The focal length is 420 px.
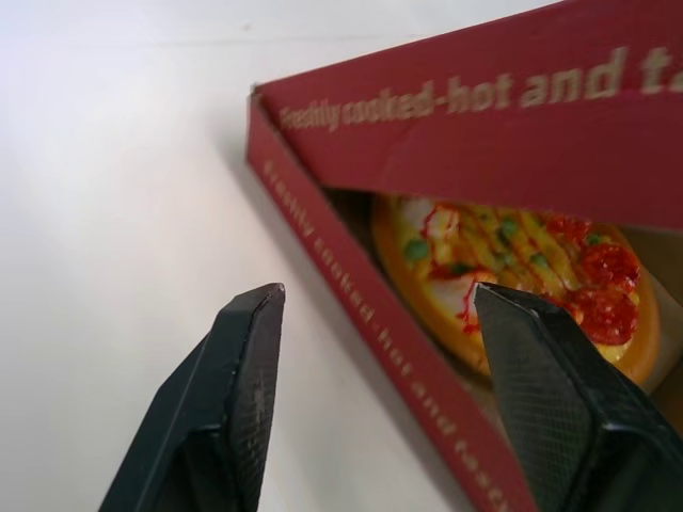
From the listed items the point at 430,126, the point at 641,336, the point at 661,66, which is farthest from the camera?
the point at 641,336

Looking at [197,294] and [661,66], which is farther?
[197,294]

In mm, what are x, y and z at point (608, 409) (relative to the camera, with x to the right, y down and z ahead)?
(37, 21, 58)

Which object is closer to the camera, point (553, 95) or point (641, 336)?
point (553, 95)

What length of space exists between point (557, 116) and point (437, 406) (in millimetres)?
121

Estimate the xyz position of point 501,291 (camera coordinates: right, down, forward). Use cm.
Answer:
(3.4, 0.8, 9.0)

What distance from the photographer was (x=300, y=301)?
19.9cm

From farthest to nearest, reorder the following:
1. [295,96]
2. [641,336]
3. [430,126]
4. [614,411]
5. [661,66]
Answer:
1. [641,336]
2. [295,96]
3. [430,126]
4. [661,66]
5. [614,411]

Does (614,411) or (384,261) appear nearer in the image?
(614,411)

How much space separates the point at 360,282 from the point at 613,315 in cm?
14.8

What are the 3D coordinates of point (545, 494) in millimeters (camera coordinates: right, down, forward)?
(34, 39, 69)

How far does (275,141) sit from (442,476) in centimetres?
16.6

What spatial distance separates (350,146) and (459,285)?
0.091 meters

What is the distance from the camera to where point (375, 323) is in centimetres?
19.1

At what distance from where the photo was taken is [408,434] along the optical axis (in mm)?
182

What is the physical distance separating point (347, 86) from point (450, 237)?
0.102 metres

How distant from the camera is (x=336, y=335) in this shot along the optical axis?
198 millimetres

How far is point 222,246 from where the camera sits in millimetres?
197

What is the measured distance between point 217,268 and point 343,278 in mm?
58

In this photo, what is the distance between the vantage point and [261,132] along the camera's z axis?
0.205 m

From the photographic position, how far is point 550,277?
9.11 inches

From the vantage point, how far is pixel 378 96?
14.0cm

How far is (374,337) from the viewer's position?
7.67 inches
